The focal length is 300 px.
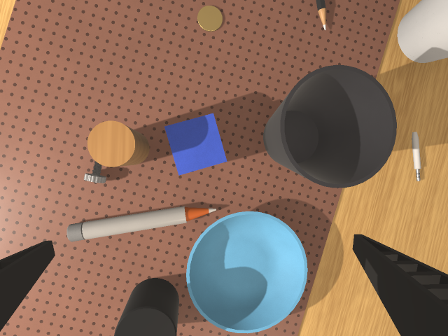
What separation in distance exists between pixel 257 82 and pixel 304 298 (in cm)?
23.6

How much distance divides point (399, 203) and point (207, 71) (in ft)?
0.838

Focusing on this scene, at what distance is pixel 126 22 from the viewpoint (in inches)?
11.44

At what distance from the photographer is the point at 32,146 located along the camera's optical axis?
0.931 feet

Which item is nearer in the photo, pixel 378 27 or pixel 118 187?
pixel 118 187

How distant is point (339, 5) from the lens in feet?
1.033

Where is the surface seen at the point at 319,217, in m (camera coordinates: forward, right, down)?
(0.319, 0.103, 0.053)

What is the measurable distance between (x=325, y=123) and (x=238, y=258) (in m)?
0.163

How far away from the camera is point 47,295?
0.949 ft

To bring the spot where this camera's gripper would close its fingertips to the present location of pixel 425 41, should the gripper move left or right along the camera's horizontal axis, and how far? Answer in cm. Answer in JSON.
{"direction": "right", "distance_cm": 20.4}

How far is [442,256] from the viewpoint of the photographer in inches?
13.36

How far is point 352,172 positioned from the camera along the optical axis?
0.764ft

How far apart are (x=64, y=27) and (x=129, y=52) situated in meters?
0.064

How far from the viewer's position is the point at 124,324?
0.783 feet

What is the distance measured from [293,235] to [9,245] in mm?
273

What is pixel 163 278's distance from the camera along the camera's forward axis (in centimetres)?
30.1

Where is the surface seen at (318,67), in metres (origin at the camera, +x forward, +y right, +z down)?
(0.314, 0.100, -0.107)

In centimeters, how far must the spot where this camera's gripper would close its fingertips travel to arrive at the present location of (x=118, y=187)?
21.2

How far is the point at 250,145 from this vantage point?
0.308 m

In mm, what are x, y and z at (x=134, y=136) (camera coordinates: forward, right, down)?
(221, -67, -24)

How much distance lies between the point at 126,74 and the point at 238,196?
0.166 m

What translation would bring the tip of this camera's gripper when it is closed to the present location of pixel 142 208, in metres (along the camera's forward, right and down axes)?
(0.191, -0.074, 0.013)

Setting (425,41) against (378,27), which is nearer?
(425,41)

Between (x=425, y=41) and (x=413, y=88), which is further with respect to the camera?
(x=413, y=88)
